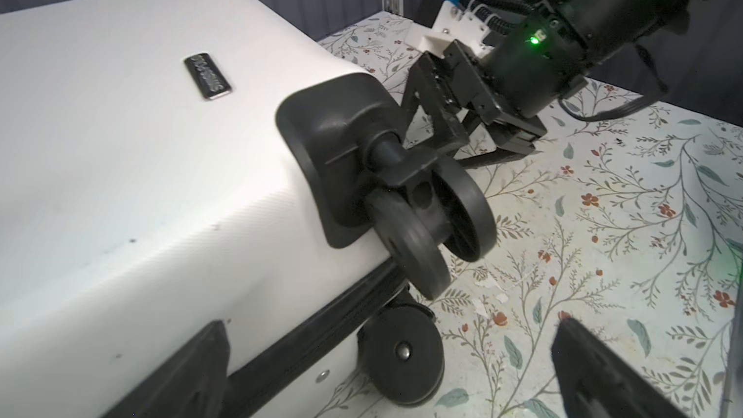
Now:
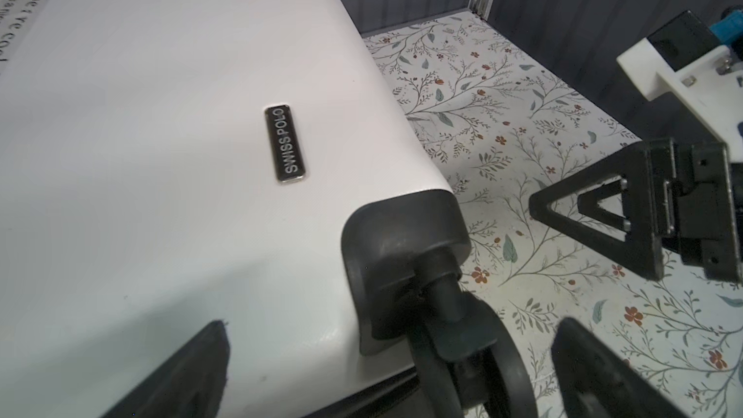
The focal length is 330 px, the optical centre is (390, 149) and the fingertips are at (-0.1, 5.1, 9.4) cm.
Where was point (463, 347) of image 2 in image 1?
[407, 169]
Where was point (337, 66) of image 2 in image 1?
[248, 24]
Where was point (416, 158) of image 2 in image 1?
[329, 59]
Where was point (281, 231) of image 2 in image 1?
[216, 129]
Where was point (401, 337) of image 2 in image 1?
[368, 224]
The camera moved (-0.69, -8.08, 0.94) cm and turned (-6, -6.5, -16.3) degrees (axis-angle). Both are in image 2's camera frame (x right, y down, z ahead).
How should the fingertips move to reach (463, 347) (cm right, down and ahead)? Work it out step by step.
Match in image 1: (407, 169)
Lens distortion: small
Without the rotation = (407, 169) rotated by (6, 6.5, 16.3) degrees = (443, 144)
Parallax in y = 144 − 347 = -203 px
Pixels from centre = 144 − 149 = -5 px
Depth = (focal length × move down − pixels from centre × move ahead) ÷ parallax = (330 × (-8.08) − (-5) × 0.94) ÷ (-203) = (-2666.4 − (-4.7)) ÷ (-203) = -2661.7 ÷ (-203) = 13.1 cm
Right of the camera ≈ 2.9 cm
Down from the camera ≈ 7.3 cm
Offset = (right, down, depth) − fingertips = (2.9, 7.3, 13.1) − (-0.1, 5.1, 9.4) = (3.0, 2.2, 3.7) cm
Would closing now pinch that exact spot? no
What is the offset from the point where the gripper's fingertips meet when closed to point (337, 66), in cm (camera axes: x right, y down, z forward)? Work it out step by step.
Match in image 1: (248, 24)
Lens distortion: small
Without the rotation = (248, 24) rotated by (6, 6.5, 16.3) degrees = (330, -42)
Parallax in y = -42 − 66 = -108 px
Pixels from centre = -42 − 149 = -191 px
Depth = (focal length × move down − pixels from centre × move ahead) ÷ parallax = (330 × (-8.08) − (-191) × 0.94) ÷ (-108) = (-2666.4 − (-179.54)) ÷ (-108) = -2486.86 ÷ (-108) = 23.0 cm
Right of the camera ≈ -3.7 cm
Down from the camera ≈ -5.4 cm
Offset = (right, down, depth) − fingertips = (-3.7, -5.4, 23.0) − (-0.1, 5.1, 9.4) = (-3.6, -10.5, 13.6) cm
Would closing now pinch that exact spot? no
